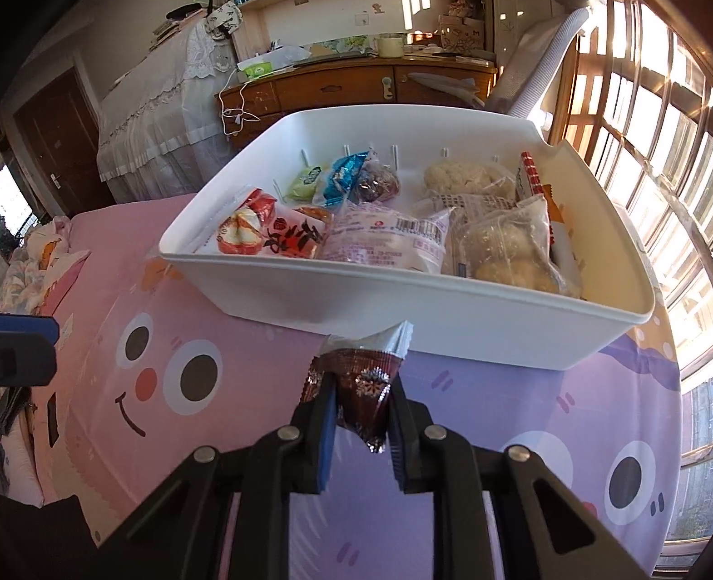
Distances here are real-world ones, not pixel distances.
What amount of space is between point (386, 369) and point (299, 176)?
278 mm

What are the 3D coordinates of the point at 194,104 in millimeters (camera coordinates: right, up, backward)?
(-779, 912, -950)

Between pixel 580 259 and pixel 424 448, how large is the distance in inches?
8.10

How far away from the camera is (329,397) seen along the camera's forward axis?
0.088m

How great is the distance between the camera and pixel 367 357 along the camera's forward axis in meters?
0.098

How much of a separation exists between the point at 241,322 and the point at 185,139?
4.587ft

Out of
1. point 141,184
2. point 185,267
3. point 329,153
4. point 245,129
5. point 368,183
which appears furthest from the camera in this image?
point 141,184

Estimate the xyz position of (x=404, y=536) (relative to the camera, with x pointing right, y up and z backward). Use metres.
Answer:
(0.026, -0.134, -0.106)

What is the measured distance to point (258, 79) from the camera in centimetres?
84.9

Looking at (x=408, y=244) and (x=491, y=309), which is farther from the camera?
(x=408, y=244)

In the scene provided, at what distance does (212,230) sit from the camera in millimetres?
166

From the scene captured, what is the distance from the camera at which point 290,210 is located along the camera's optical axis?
0.196 m

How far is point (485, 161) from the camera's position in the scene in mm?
272

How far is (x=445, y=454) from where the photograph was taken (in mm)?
62

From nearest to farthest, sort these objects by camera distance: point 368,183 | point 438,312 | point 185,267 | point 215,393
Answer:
point 438,312 → point 185,267 → point 215,393 → point 368,183

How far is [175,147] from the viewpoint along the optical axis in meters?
1.106

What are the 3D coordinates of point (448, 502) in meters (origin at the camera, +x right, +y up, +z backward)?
(0.020, -0.046, -0.045)

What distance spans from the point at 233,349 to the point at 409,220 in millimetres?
157

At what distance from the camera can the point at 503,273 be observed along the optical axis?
0.429ft

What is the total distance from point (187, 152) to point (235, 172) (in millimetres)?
1357

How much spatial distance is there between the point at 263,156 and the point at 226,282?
0.153 m

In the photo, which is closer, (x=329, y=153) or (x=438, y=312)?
(x=438, y=312)

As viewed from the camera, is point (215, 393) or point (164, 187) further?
point (164, 187)
